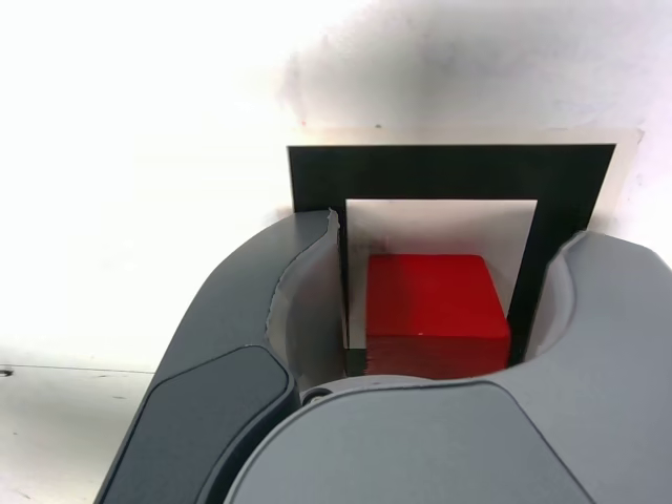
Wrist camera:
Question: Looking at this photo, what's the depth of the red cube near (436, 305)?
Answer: ~4.9 inches

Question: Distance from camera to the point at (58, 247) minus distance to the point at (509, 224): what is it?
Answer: ~0.8 inches

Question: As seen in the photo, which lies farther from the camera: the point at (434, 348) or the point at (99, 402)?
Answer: the point at (99, 402)

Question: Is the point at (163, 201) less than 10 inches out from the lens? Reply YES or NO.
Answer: YES

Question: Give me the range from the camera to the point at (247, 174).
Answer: ~5.3 inches

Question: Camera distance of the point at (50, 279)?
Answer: ~6.6 inches

